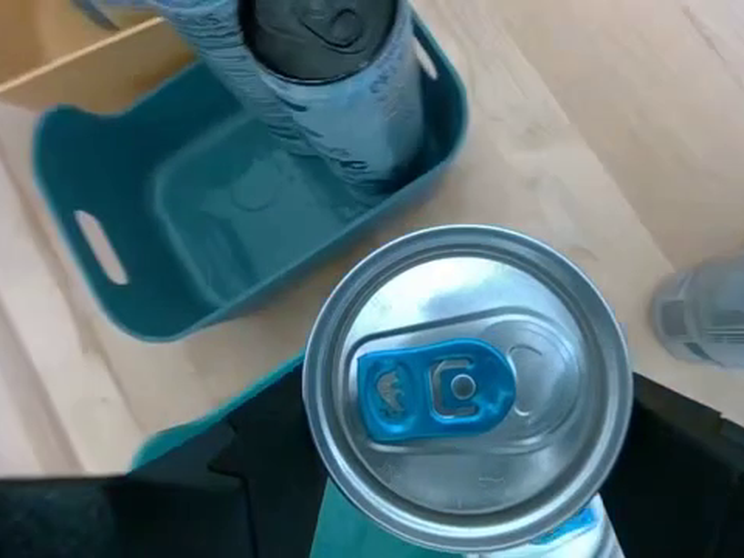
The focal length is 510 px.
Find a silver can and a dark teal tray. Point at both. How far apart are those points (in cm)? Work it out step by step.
Silver can: at (468, 372), depth ≈ 8.2 cm
Dark teal tray: at (223, 214), depth ≈ 32.0 cm
Gap across the image ≈ 13.9 cm
Depth gap = 32.0 − 8.2 = 23.8 cm
Straight-line distance = √(gap across the image² + depth gap²) = √(13.9² + 23.8²) = 27.6 cm
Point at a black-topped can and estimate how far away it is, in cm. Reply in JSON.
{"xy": [330, 45], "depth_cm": 16.0}
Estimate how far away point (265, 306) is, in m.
0.31
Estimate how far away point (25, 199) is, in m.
0.34
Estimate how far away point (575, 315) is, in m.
0.08
